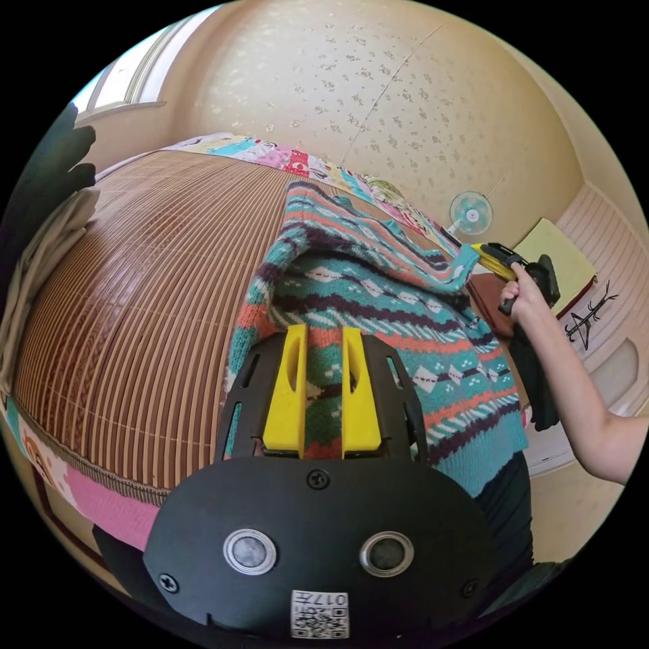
distance between the point at (209, 242) and the point at (210, 443) (cm)	25.7
closest between the point at (210, 443) and the point at (330, 183)	point at (210, 443)
camera range gap the point at (462, 220) over the point at (226, 278) (cm)	107.8
shallower of the point at (201, 460) and the point at (441, 220)	point at (201, 460)
